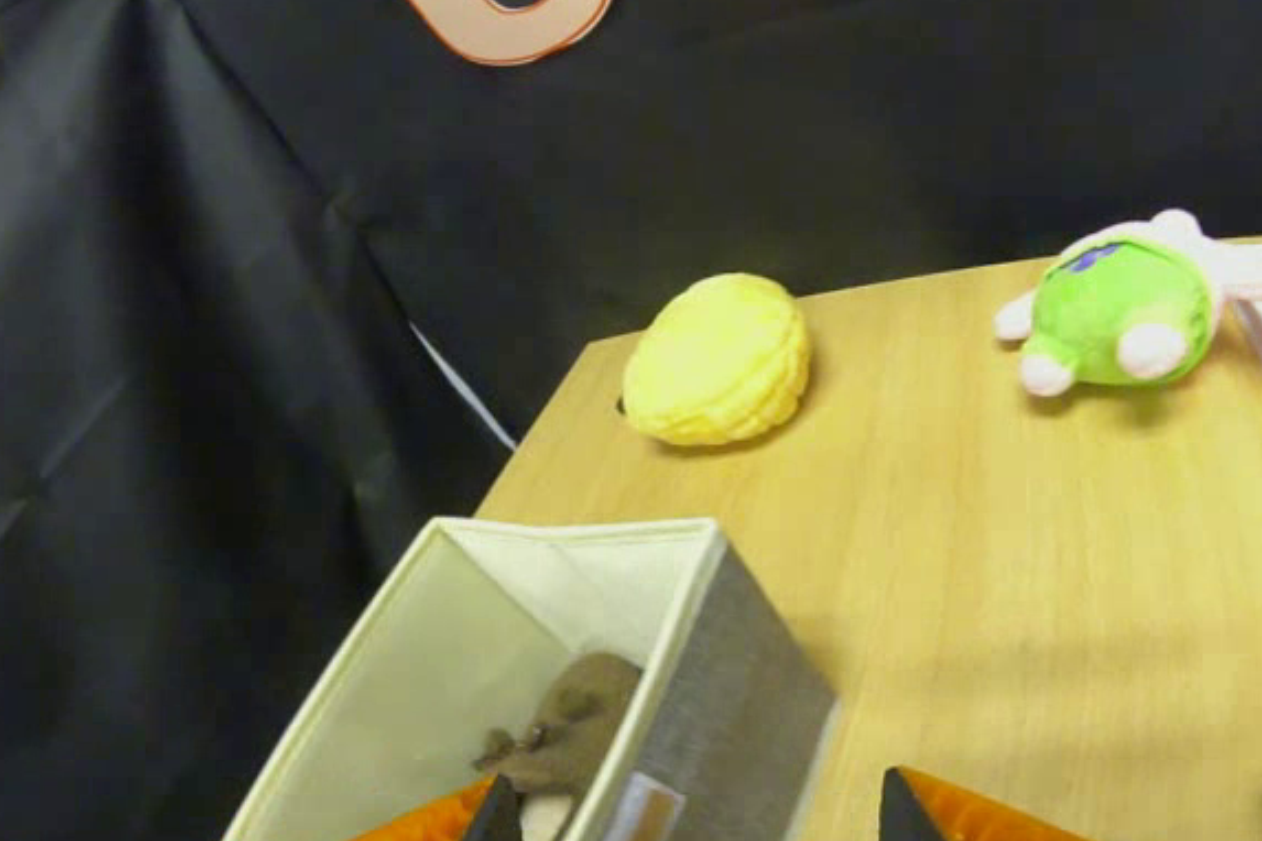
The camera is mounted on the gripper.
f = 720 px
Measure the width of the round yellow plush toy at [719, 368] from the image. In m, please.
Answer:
Maybe 0.143 metres.
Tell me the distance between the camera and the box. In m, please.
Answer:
I'd say 0.403 metres.
